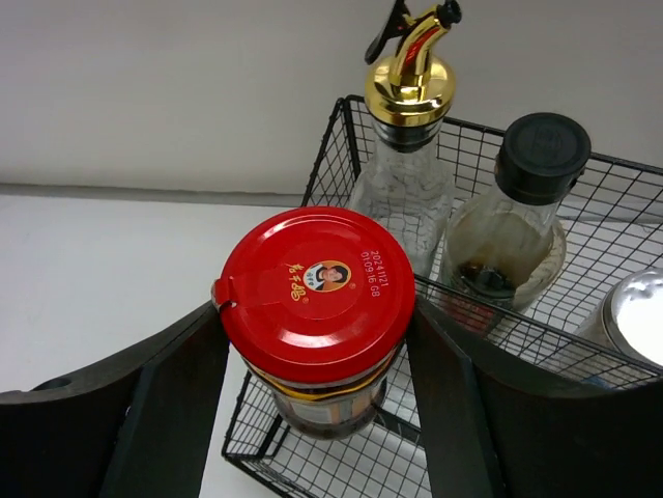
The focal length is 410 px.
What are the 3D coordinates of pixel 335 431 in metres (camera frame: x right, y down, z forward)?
(0.001, 0.086, 0.196)

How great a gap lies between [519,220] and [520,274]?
0.141 feet

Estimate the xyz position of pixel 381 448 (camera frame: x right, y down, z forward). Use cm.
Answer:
(4.4, 17.8, 36.8)

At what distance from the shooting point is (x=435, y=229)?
0.231 meters

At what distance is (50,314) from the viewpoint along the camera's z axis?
496mm

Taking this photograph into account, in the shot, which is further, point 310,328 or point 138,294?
point 138,294

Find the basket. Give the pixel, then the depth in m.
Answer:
(342, 457), 0.371 m

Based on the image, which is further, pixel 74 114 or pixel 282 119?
pixel 74 114

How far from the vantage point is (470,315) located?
0.250 m

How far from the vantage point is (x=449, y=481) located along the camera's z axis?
0.308 ft

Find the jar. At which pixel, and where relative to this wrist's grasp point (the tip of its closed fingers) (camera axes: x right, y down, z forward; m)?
(316, 285), offset (0.000, -0.008, -0.017)

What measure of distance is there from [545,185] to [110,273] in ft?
1.674

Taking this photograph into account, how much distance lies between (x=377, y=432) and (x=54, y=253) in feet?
1.551

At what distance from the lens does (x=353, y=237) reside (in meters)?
0.142

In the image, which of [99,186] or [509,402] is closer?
[509,402]

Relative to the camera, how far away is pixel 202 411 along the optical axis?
0.373ft

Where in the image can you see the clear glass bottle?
(407, 176)

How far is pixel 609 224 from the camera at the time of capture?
0.439 m

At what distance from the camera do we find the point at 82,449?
0.061 meters

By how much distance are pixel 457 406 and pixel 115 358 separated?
0.075 meters
